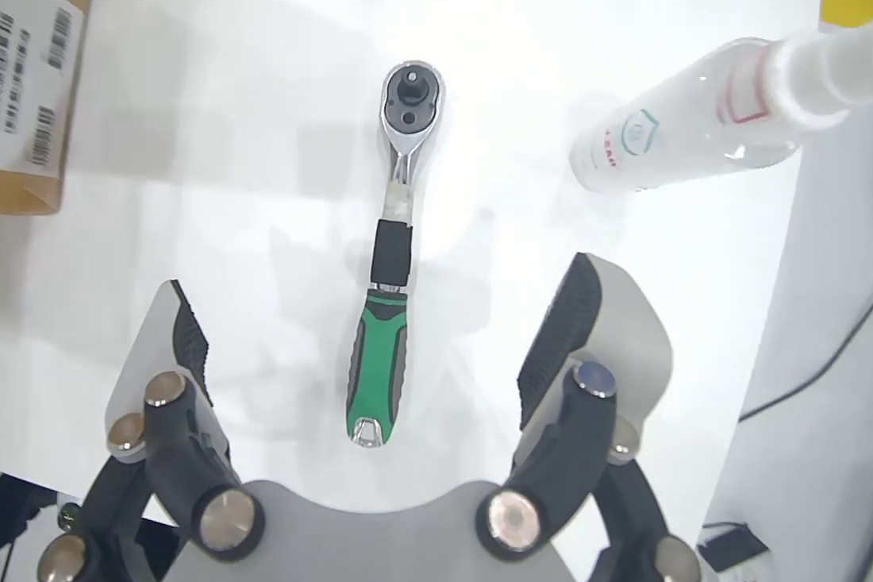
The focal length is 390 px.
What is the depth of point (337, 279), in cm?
22.1
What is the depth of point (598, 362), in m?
0.083
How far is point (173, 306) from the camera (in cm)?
10.0
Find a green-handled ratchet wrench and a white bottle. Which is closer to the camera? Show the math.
Green-handled ratchet wrench: at (412, 89), depth ~ 19.2 cm
White bottle: at (744, 106), depth ~ 9.8 cm
Depths: 9.8 < 19.2
Closer to the camera: white bottle
